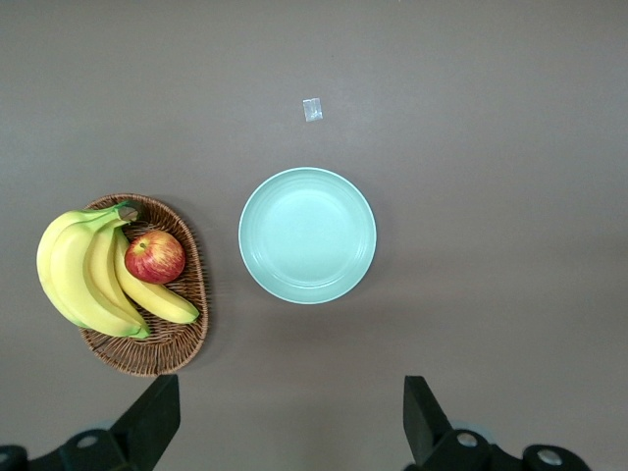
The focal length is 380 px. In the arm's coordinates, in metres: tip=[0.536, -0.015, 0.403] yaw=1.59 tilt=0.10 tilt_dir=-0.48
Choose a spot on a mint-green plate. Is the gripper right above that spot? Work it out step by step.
Mint-green plate: pixel (308, 235)
Going straight down, the gripper lands at: (323, 232)
Gap right in the image ≈ -0.023 m
Gap up in the image ≈ -0.003 m
Image right, in the arm's axes = (cos(yaw), sin(yaw)) = (cos(1.59), sin(1.59)) = (-0.019, 1.000)
Image up, in the arm's axes = (-sin(yaw), cos(yaw)) = (-1.000, -0.019)
Move = gap right × image right + gap up × image up = -0.023 × (-0.019, 1.000) + (-0.003) × (-1.000, -0.019) = (0.003, -0.023) m
Target = tip + move = (0.536, -0.015) + (0.003, -0.023) = (0.539, -0.038) m
Length of the move = √(0.003² + (-0.023)²) = 0.023 m
Lined up (within 0.02 m)? 0.023 ≥ 0.02, so no
